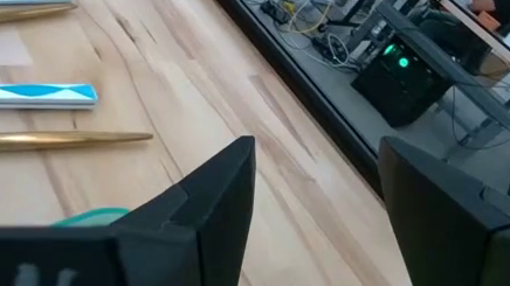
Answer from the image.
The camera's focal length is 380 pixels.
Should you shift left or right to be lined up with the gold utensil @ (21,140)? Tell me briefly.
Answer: Left, that's it.
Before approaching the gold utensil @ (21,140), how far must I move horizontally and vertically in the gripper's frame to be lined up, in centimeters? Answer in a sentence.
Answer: It's 14.6 centimetres to the left and 3.7 centimetres down in the gripper's frame.
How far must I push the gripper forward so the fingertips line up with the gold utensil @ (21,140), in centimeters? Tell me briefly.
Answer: Approx. 7.6 centimetres.
